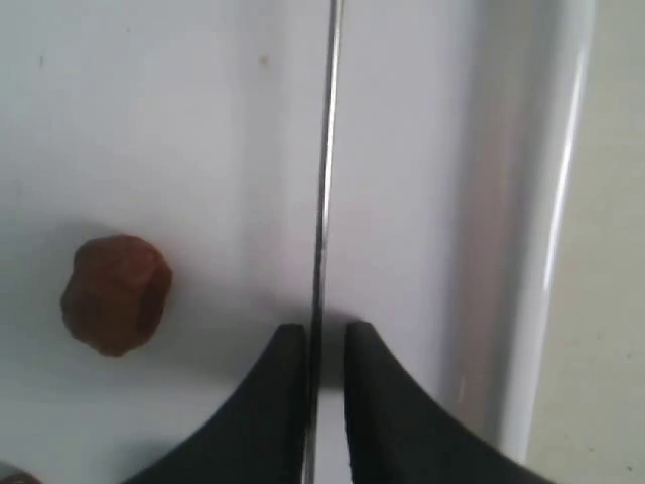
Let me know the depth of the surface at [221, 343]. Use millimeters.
128 mm
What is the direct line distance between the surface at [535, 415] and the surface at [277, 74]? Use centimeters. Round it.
10 cm
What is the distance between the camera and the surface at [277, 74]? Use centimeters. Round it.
11 cm
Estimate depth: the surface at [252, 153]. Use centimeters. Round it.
11 cm
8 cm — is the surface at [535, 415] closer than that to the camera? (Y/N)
N
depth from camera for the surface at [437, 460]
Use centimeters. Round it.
7 cm
